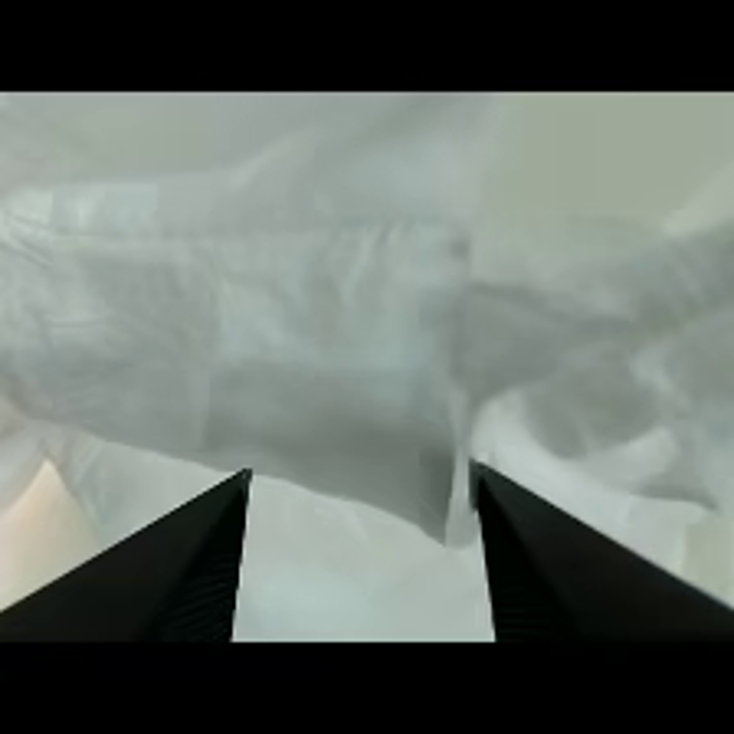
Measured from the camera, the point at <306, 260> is 31.2cm away.
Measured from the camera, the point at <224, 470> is 30.5cm away.
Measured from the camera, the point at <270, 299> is 30.8cm away.
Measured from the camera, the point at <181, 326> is 30.1cm away.
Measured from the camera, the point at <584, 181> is 33.2cm away.
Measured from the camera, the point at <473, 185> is 32.2cm away.
